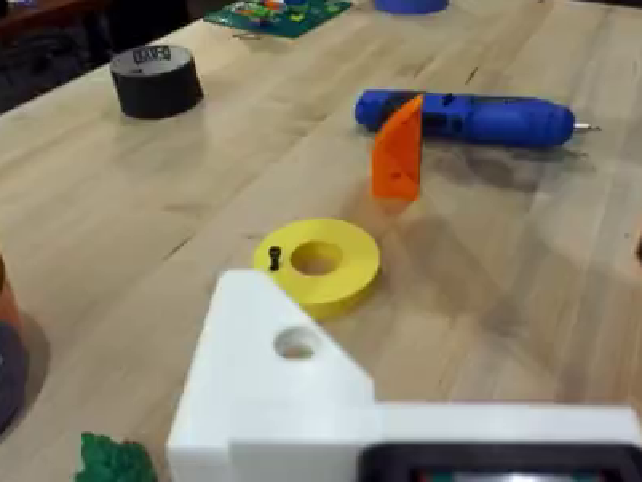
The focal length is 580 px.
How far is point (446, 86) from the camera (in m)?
0.665
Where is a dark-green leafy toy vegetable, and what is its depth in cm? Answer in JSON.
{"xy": [122, 457], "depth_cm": 28.1}
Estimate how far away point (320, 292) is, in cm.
38.0
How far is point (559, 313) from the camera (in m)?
0.385
